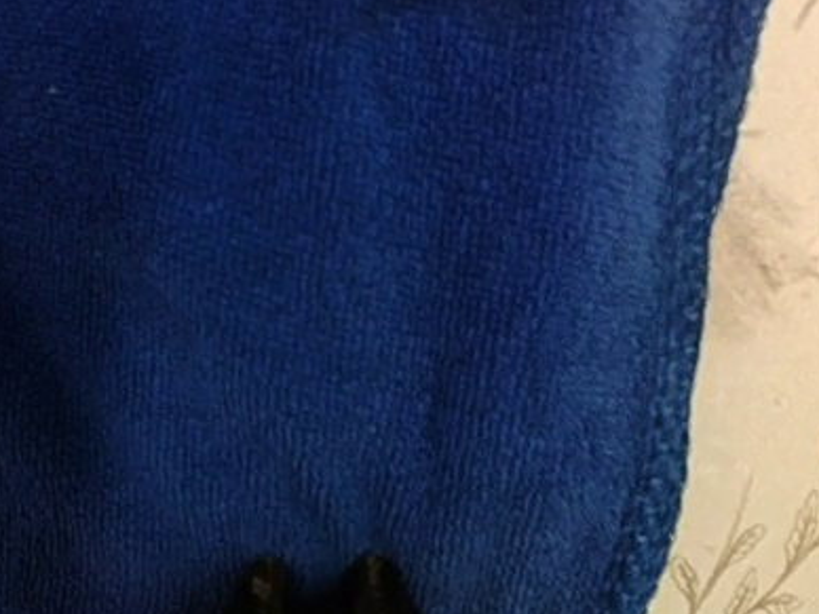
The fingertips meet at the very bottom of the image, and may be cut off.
How far apart are the fingertips and the blue cloth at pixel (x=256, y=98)? Answer: 69 millimetres in a straight line.
